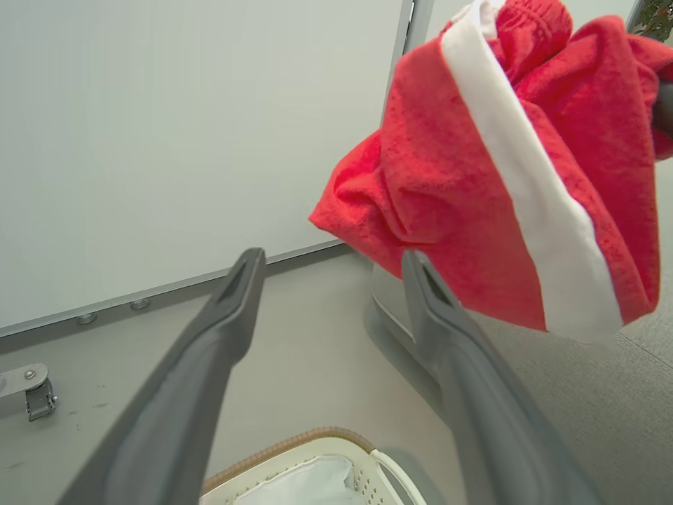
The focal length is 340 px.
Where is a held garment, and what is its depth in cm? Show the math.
Pixel: (505, 174)
Edges: (388, 94), (657, 214)
Apparent size = sqrt((657 - 388)**2 + (214 - 94)**2) = 295 px
True size ~ 13.3 cm
Distance from the camera = focal length * true size / apparent size = 340 * 13.3 / 295 = 15.3 cm
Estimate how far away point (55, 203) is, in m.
0.513
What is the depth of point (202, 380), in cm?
6.7
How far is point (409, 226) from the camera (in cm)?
16.5
